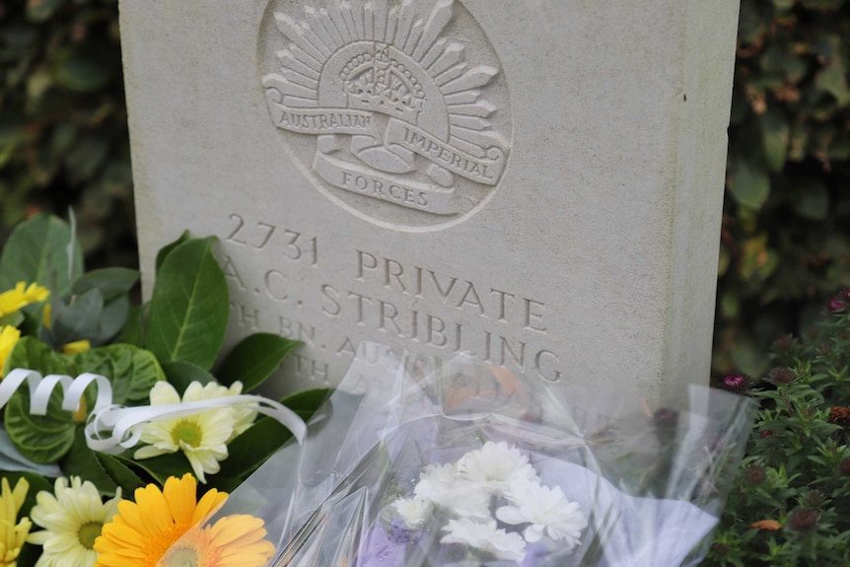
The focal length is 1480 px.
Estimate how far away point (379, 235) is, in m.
1.019
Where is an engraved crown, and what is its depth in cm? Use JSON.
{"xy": [383, 85], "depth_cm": 97.8}
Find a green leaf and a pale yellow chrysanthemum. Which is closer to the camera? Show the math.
Green leaf: pixel (188, 306), depth ~ 108.8 cm
Pale yellow chrysanthemum: pixel (192, 428), depth ~ 97.8 cm
Compare the depths: 97.8 < 108.8
Closer: pale yellow chrysanthemum
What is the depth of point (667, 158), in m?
0.880
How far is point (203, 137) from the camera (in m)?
1.080
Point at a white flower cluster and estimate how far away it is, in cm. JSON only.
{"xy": [493, 501], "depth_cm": 80.6}
